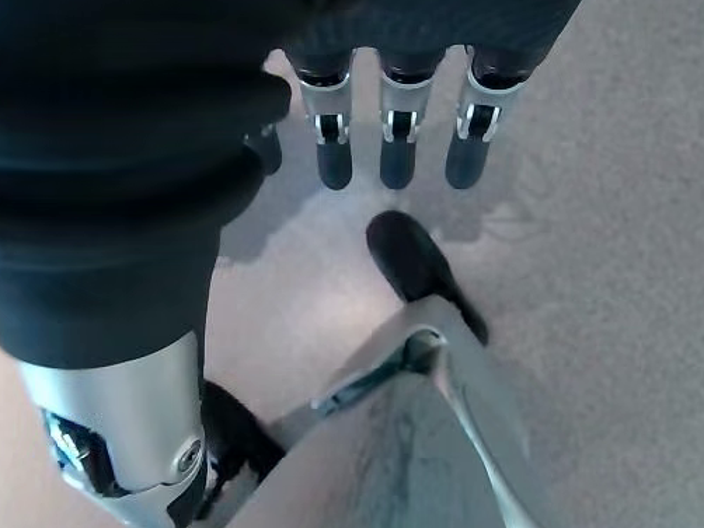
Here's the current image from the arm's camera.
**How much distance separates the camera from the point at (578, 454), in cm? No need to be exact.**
Close to 51 cm.

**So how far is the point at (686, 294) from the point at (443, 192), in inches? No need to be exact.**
It comes to 11 in.

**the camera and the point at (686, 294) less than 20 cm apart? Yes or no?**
no

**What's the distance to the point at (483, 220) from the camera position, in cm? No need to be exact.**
Maybe 52 cm.

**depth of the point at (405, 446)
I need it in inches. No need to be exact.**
Estimated at 5 in.

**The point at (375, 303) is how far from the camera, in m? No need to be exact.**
0.55 m, roughly.

